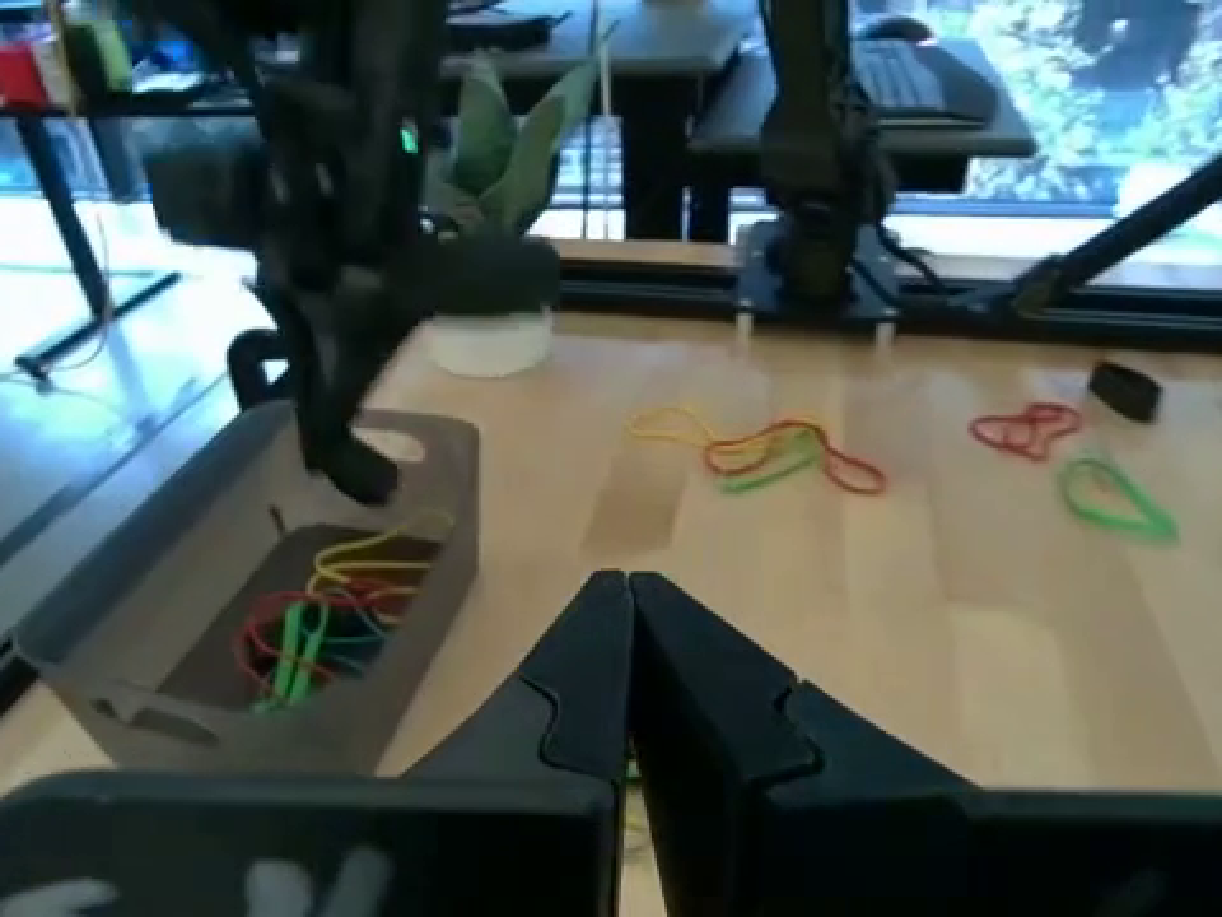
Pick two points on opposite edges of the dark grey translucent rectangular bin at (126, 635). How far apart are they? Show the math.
Physical size ≈ 18.2 cm
Edge pixels: (63, 584), (467, 590)
Apparent size = √((467 − 63)² + (590 − 584)²) = 404 px
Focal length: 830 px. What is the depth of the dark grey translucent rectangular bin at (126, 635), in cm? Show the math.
Distance from the camera = focal length × physical size ÷ apparent size = 830 × 18.2 ÷ 404 = 37.4 cm
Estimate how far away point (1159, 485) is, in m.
0.479
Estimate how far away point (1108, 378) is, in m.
0.552
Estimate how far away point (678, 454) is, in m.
0.538
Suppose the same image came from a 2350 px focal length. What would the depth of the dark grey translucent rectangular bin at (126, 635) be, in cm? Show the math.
Distance from the camera = focal length × physical size ÷ apparent size = 2350 × 18.2 ÷ 404 = 105.9 cm
